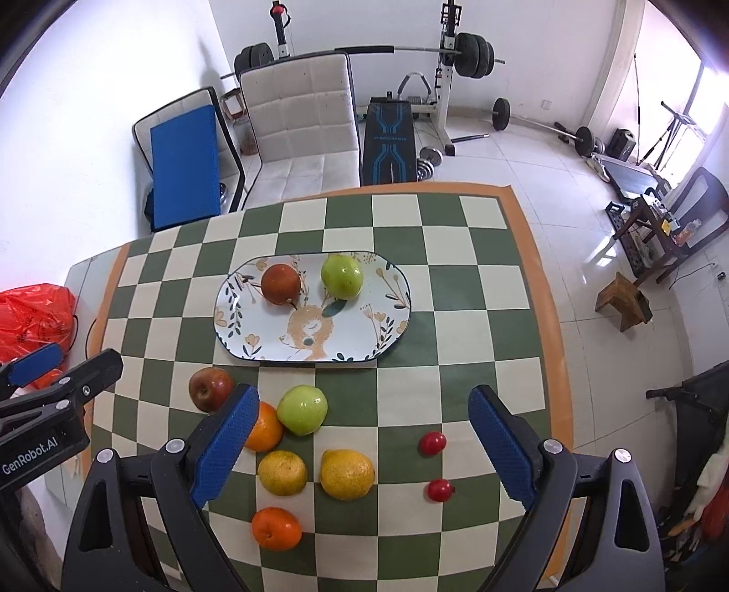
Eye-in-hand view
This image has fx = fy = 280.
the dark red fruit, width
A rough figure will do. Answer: 6 centimetres
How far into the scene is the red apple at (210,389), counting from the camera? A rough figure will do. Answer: 30 centimetres
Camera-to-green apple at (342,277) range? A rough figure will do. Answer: 35 centimetres
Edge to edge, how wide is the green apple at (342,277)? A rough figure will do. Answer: 5 centimetres
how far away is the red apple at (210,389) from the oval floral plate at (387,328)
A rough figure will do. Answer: 24 centimetres
